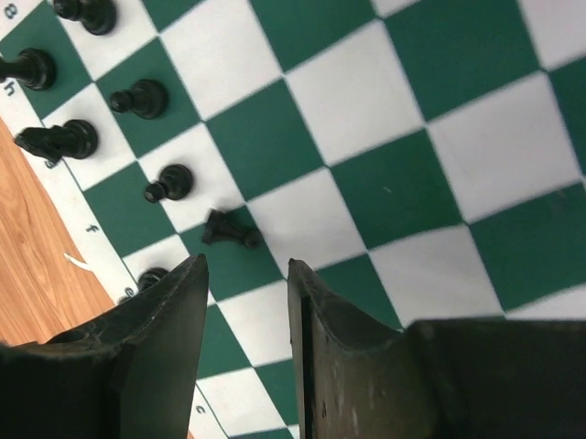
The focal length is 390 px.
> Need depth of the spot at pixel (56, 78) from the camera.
16.3 cm
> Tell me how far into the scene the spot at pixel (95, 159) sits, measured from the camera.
17.2 cm
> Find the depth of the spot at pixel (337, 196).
15.2 cm
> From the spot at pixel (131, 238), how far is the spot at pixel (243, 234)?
5.9 cm
